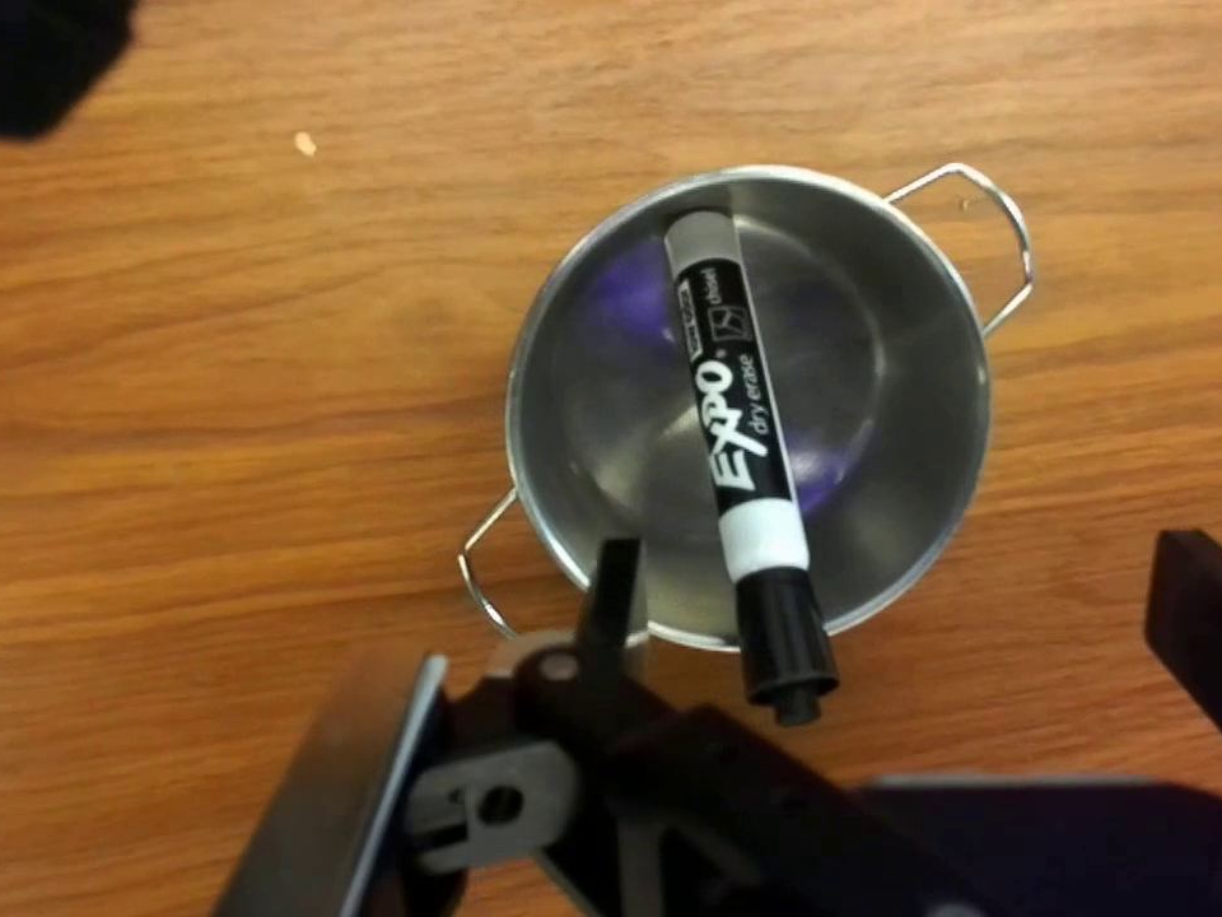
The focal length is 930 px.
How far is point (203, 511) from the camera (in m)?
0.239
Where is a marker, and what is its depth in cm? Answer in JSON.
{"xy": [787, 657], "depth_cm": 16.8}
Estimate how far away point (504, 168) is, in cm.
23.0
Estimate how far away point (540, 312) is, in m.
0.174
